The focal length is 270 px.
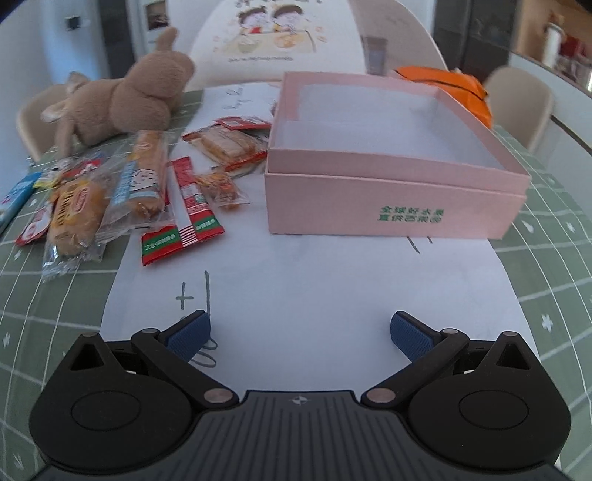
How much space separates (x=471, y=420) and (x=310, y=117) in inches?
13.33

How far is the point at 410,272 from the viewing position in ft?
0.542

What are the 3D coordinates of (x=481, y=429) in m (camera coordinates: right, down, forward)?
(0.038, 0.037, 0.039)

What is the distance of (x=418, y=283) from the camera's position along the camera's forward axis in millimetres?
160

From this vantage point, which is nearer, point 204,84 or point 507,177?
point 507,177

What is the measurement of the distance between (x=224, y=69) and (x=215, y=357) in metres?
0.475

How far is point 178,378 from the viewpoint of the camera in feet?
0.197

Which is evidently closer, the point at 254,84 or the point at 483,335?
the point at 483,335

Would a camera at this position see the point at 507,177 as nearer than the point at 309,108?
Yes

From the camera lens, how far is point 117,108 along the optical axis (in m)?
0.287

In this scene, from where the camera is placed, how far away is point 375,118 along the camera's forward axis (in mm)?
312

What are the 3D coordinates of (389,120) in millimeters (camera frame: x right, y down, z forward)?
(116, -164, 312)

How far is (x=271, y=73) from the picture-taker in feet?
1.290

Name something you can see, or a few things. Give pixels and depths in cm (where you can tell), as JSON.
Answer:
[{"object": "brown plush toy", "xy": [125, 99], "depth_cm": 28.4}, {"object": "white paper", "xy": [314, 289]}, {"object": "open pink box", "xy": [388, 195]}]

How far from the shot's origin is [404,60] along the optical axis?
488 millimetres

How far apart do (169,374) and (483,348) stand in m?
0.097

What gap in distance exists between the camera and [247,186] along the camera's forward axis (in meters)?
0.238
